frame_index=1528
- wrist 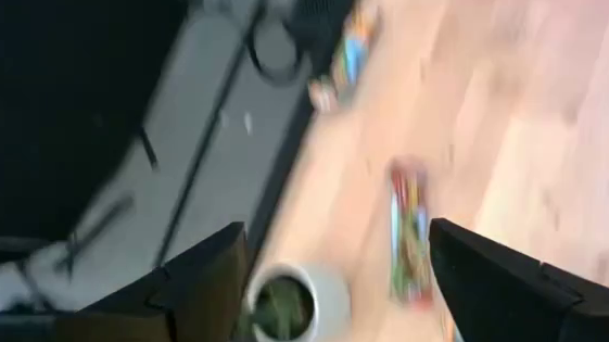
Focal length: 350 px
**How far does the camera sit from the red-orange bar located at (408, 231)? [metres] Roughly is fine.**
Approximately 0.3 m.

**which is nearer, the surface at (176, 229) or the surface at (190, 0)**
The surface at (176, 229).

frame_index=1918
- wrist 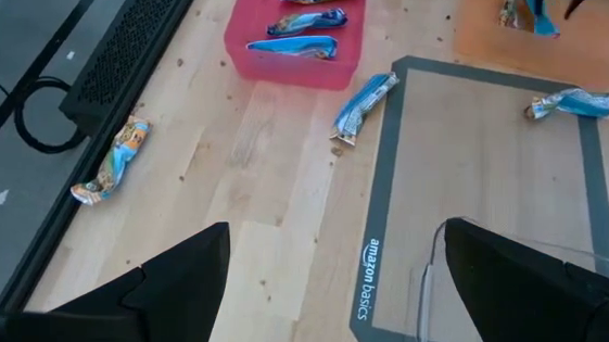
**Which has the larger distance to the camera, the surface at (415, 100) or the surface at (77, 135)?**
The surface at (77, 135).

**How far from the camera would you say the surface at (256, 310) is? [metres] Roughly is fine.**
Approximately 0.4 m.

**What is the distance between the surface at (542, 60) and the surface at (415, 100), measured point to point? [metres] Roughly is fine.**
Approximately 0.2 m.

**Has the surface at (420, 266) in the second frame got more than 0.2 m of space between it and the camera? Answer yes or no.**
Yes.

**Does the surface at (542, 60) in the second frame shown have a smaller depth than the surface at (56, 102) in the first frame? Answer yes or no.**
Yes.

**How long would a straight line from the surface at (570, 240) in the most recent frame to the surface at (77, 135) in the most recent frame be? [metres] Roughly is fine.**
Approximately 1.6 m.

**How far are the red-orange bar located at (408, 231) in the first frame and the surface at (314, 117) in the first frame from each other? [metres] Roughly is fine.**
Approximately 0.2 m.

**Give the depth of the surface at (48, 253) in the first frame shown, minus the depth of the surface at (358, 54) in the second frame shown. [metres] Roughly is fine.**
1.8 m.

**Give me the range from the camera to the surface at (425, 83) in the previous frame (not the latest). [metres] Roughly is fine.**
Approximately 0.4 m.

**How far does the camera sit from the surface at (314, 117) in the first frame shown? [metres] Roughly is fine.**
Approximately 0.4 m.

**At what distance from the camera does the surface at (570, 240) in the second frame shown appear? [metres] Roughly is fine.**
Approximately 0.4 m.

